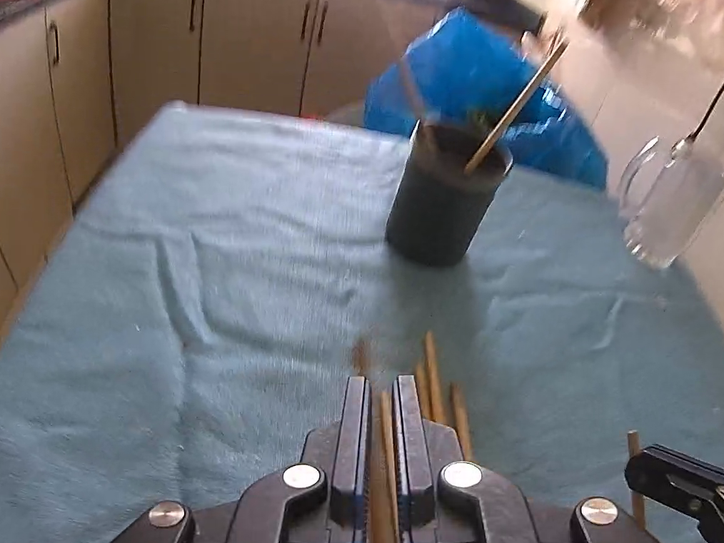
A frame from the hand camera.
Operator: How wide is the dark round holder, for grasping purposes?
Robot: Approx. 2.8 inches
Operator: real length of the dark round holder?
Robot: Approx. 5.1 inches
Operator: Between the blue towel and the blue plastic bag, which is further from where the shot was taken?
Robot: The blue plastic bag
